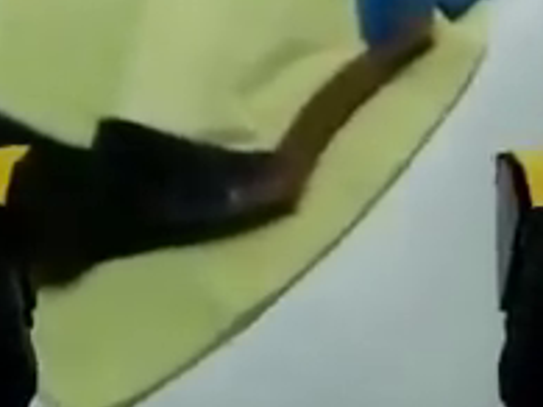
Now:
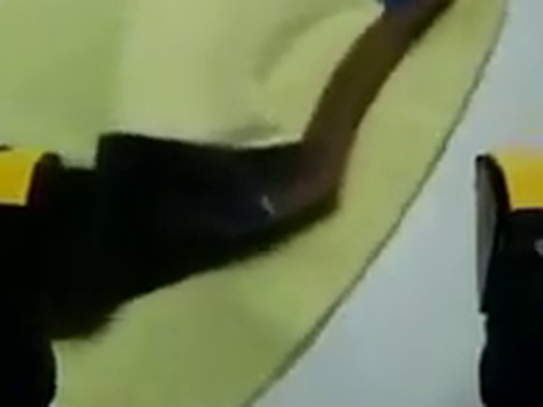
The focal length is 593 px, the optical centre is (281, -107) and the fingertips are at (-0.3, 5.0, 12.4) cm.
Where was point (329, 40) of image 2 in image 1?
[312, 69]
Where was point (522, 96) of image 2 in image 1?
[481, 137]
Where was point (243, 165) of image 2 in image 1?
[219, 164]
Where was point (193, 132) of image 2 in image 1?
[182, 129]
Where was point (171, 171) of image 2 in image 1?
[157, 160]
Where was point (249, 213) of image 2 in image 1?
[217, 204]
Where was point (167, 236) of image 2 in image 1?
[144, 212]
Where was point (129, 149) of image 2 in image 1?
[124, 135]
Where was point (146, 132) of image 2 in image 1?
[142, 122]
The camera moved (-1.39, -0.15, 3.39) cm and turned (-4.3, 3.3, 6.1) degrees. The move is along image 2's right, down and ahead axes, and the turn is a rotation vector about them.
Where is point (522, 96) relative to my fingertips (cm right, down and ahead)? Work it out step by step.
Match in image 1: (481, 137)
Lens distortion: significant, but it mostly cancels in the depth
Corrected for the turn = (481, 137) rotated by (4.3, -3.3, -6.1) degrees = (460, 63)
Parallax in x = 460 − 522 = -62 px
Pixels from centre = 460 − 281 = 179 px
Depth = (focal length × move right − pixels from centre × move ahead) / parallax = (593 × (-1.39) − 179 × 3.39) / (-62) = (-824.27 − 606.81) / (-62) = -1431.08 / (-62) = 23.1 cm
Right of the camera ≈ 10.4 cm
Down from the camera ≈ 8.8 cm
Offset = (right, down, depth) − fingertips = (10.4, 8.8, 23.1) − (-0.3, 5.0, 12.4) = (10.7, 3.8, 10.7) cm
Would closing now pinch that exact spot? no
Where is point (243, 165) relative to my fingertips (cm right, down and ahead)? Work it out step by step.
Match in image 1: (219, 164)
Lens distortion: significant, but it mostly cancels in the depth
Corrected for the turn = (219, 164) rotated by (4.3, -3.3, -6.1) degrees = (213, 120)
Parallax in y = 120 − 165 = -45 px
Pixels from centre = 120 − (-107) = 227 px
Depth = (focal length × move down − pixels from centre × move ahead) / parallax = (593 × (-0.15) − 227 × 3.39) / (-45) = (-88.95 − 769.53) / (-45) = -858.48 / (-45) = 19.1 cm
Right of the camera ≈ -1.3 cm
Down from the camera ≈ 9.5 cm
Offset = (right, down, depth) − fingertips = (-1.3, 9.5, 19.1) − (-0.3, 5.0, 12.4) = (-1.0, 4.5, 6.7) cm
Would closing now pinch that exact spot? no
